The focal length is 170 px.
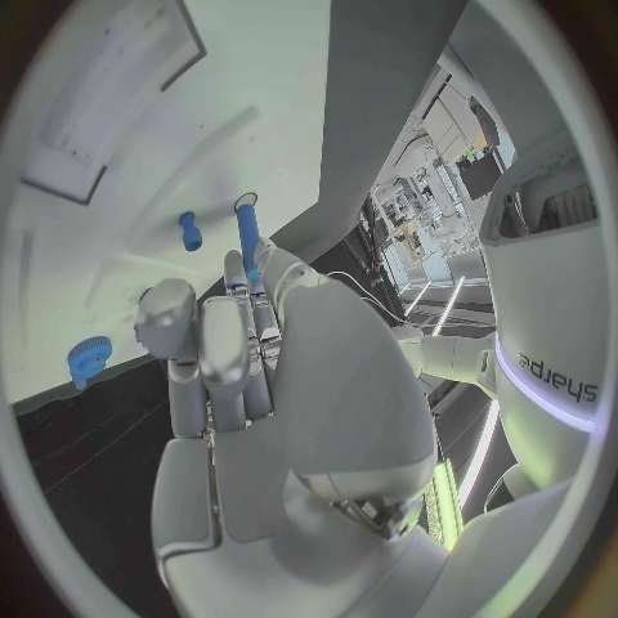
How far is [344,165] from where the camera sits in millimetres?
192

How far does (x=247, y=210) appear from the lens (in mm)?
133

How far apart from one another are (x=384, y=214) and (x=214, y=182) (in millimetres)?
3141

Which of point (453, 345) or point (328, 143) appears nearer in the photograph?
point (328, 143)

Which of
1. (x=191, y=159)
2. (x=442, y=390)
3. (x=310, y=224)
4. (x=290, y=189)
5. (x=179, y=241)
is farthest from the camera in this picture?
(x=442, y=390)

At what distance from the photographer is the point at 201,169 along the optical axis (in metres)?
0.082

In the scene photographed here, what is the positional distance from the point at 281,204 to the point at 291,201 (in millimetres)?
17

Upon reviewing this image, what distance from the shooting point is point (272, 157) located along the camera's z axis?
4.56 inches

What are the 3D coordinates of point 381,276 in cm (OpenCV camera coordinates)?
(32.3, -10.5, 66.9)

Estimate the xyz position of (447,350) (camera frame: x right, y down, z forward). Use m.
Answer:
(0.360, 0.086, 0.343)

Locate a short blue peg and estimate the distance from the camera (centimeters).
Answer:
[189, 231], 9.9 centimeters

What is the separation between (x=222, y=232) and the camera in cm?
15.1

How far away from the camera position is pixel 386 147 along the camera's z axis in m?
0.202

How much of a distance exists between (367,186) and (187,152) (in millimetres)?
329

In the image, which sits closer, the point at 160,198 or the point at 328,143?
the point at 160,198

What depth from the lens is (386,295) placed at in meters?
0.654

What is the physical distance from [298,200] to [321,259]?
1.507 ft

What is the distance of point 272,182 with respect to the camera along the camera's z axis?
142 millimetres
